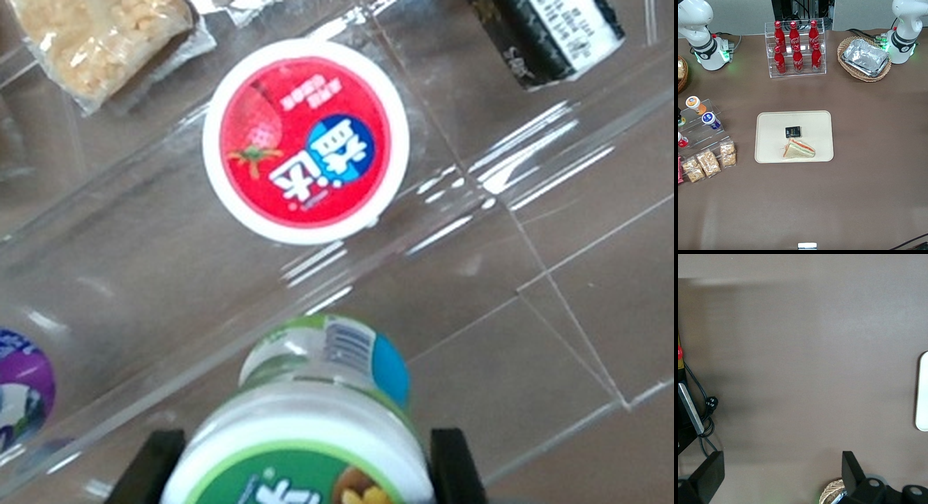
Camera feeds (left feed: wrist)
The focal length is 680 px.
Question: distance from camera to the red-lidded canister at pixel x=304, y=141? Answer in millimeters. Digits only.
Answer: 179

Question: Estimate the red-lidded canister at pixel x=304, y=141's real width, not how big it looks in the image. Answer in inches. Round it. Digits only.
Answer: 2

